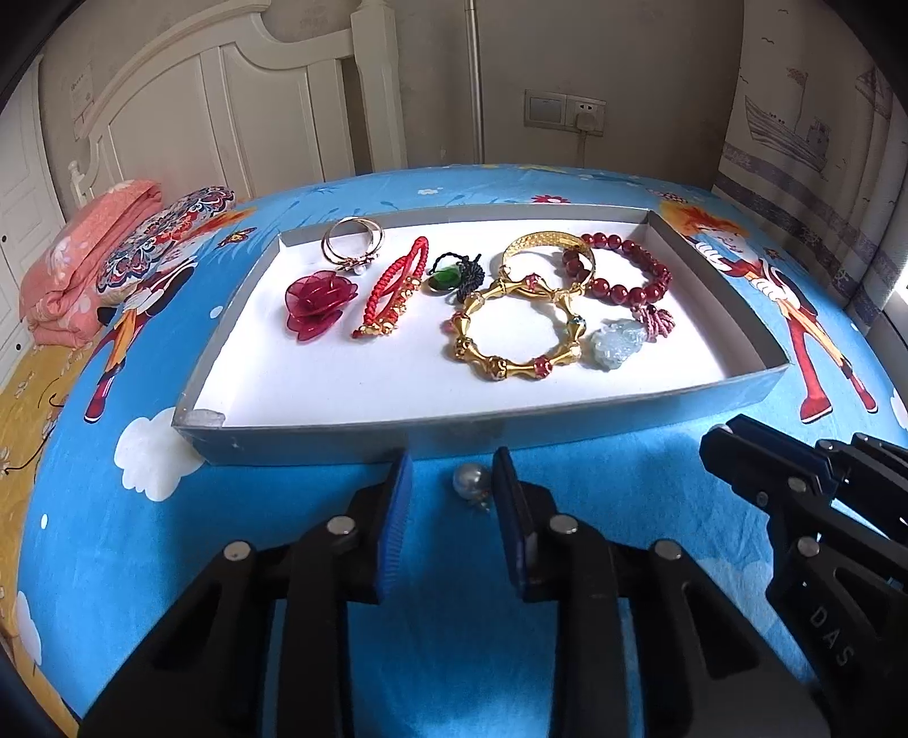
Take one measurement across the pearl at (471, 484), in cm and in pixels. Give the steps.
Physical span ≈ 1.5 cm
Edges: (471, 462), (471, 504)
Span in pixels = 504 − 462 = 42 px
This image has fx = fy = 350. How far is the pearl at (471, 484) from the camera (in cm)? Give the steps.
Distance = focal length × physical span / span in pixels = 350 × 1.5 / 42 = 12.5 cm
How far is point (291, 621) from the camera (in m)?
0.05
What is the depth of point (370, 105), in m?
0.55
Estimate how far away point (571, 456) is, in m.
0.13
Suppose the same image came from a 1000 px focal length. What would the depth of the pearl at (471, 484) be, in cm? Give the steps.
Distance = focal length × physical span / span in pixels = 1000 × 1.5 / 42 = 35.7 cm
